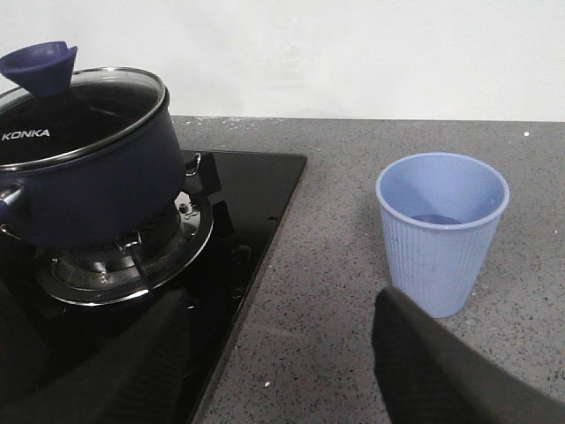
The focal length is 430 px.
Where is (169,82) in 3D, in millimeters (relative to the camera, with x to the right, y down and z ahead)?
(-157, -168, 618)

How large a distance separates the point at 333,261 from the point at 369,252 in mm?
34

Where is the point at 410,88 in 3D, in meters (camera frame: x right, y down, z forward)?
(0.163, -0.141, 0.547)

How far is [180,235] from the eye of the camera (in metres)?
0.428

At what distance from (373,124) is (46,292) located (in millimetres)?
421

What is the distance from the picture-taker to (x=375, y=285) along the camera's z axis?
36.7 cm

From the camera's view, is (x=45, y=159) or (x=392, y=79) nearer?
(x=45, y=159)

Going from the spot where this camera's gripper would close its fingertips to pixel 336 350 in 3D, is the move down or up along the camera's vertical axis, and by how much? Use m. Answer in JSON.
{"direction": "down", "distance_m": 0.079}

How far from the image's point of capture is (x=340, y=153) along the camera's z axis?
1.746 feet

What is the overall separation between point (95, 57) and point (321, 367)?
0.524 m

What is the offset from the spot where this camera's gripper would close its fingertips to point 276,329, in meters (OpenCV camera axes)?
(-0.005, 0.069, 0.230)

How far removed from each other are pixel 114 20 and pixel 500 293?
549 mm

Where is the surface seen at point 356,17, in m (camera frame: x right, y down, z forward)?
(0.089, -0.214, 0.508)

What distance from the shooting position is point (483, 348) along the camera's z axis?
1.021 feet

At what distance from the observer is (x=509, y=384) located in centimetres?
7.1

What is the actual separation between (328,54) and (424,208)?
0.928ft

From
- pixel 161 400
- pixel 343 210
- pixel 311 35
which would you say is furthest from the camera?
pixel 311 35

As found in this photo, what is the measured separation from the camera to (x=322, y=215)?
0.448m

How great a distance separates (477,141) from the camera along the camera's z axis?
0.508 m

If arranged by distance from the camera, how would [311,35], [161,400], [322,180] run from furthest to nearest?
[311,35], [322,180], [161,400]

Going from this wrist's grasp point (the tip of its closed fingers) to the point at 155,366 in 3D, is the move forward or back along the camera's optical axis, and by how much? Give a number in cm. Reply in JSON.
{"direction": "back", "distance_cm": 3.6}

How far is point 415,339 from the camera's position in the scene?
0.283ft

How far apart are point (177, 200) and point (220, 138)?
0.151 metres

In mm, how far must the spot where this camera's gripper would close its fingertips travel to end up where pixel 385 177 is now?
213

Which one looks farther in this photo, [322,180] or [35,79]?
[322,180]

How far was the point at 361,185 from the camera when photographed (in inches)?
18.81

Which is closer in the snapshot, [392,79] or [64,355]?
[64,355]
